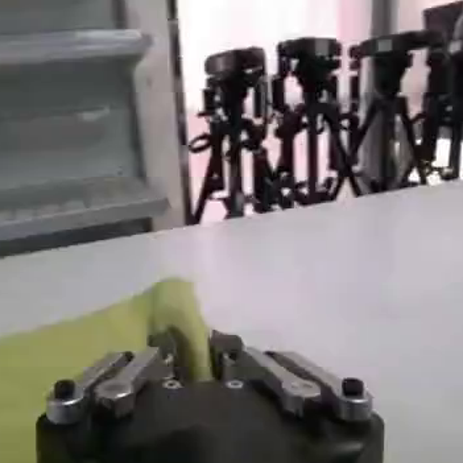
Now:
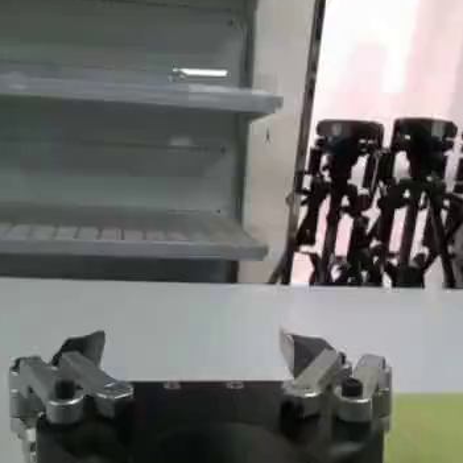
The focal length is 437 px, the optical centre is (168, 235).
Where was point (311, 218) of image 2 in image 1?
[217, 161]
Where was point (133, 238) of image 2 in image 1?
[26, 216]
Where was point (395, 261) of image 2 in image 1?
[305, 190]
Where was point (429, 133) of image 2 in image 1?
[314, 54]
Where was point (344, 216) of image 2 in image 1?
[244, 152]
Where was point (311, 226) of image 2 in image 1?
[218, 170]
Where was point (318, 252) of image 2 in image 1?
[228, 195]
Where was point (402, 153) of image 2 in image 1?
[292, 79]
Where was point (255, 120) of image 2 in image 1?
[135, 68]
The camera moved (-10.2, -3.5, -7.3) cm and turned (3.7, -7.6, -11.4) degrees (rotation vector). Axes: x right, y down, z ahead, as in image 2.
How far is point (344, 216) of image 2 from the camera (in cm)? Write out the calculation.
Match in image 1: (244, 152)
Lens distortion: small
Corrected for the turn = (244, 152) rotated by (-3.7, 7.6, 11.4) degrees = (317, 201)
Shift in x = 317 - 344 = -27 px
Pixels from centre = 317 - 168 = 149 px
Depth = (focal length * move right - pixels from centre * move ahead) / shift = (437 * (-10.2) - 149 * (-7.3)) / (-27) = (-4457.4 - (-1087.7)) / (-27) = -3369.7 / (-27) = 124.8 cm
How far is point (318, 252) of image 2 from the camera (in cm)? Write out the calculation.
Match in image 1: (228, 195)
Lens distortion: small
Corrected for the turn = (228, 195) rotated by (-3.7, 7.6, 11.4) degrees = (292, 241)
Shift in x = 292 - 318 = -26 px
Pixels from centre = 292 - 168 = 124 px
Depth = (focal length * move right - pixels from centre * move ahead) / shift = (437 * (-10.2) - 124 * (-7.3)) / (-26) = (-4457.4 - (-905.2)) / (-26) = -3552.2 / (-26) = 136.6 cm
